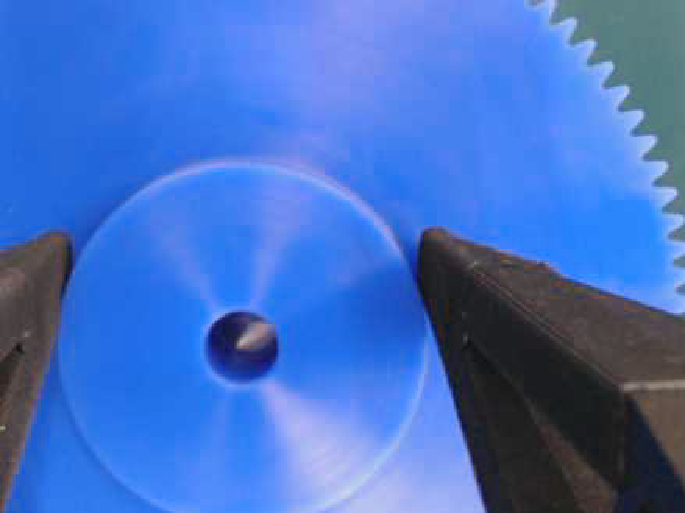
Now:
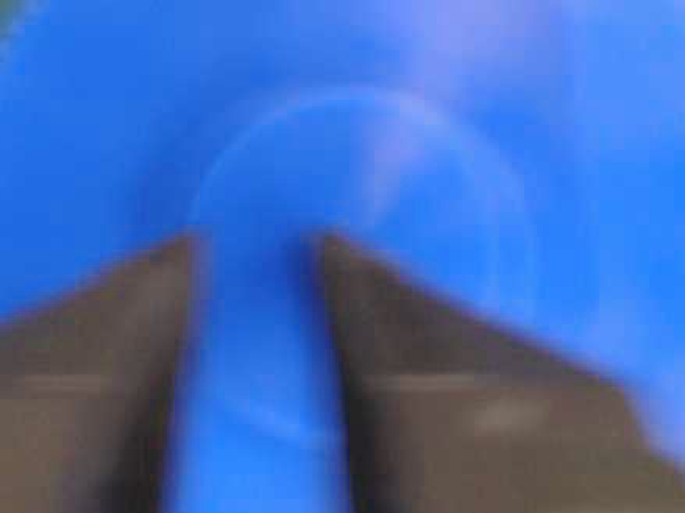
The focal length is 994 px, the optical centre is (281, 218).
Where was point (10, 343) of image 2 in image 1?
on the gripper
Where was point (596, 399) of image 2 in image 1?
on the gripper
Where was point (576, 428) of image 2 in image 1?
on the gripper
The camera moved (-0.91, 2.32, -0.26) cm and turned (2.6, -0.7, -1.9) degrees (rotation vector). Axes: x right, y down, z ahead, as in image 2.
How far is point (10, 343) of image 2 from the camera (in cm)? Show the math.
Same point in image 1: it moves with the camera, so can't triangulate
Estimated depth ≈ 12.8 cm
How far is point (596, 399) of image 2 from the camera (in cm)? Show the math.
Same point in image 1: it moves with the camera, so can't triangulate
Estimated depth ≈ 10.0 cm
